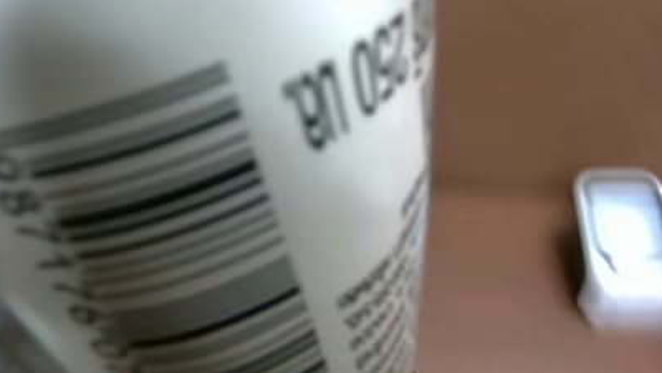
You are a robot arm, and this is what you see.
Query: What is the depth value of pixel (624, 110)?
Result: approximately 57.8 centimetres
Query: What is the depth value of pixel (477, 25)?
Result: approximately 51.7 centimetres
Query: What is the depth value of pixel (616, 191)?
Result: approximately 54.5 centimetres
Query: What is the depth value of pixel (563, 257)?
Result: approximately 59.7 centimetres
